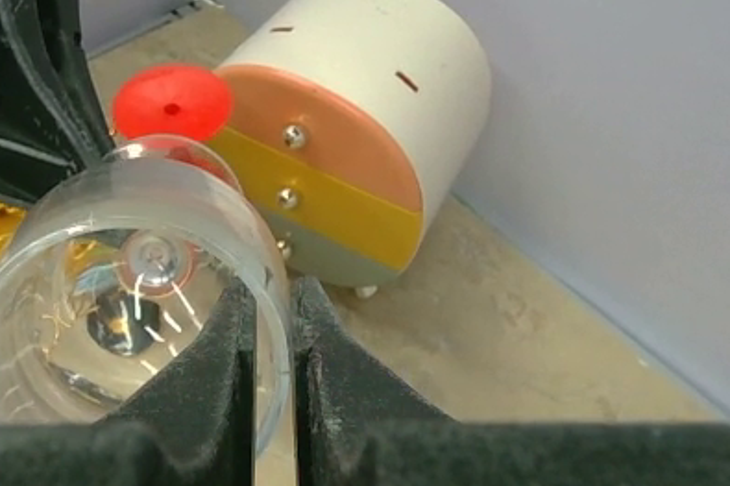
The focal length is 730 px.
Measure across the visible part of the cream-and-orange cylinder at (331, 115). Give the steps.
Physical span ≈ 21.5 cm
Endpoints: (229, 59), (453, 182)
Span in the image = sqrt((453 - 229)^2 + (182 - 59)^2) = 256 px
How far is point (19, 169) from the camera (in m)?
0.288
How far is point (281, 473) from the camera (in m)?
0.622
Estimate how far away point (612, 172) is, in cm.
65.5
